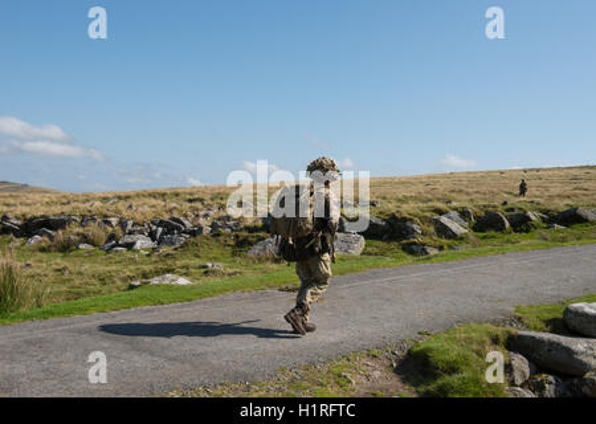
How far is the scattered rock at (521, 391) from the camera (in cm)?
557.4
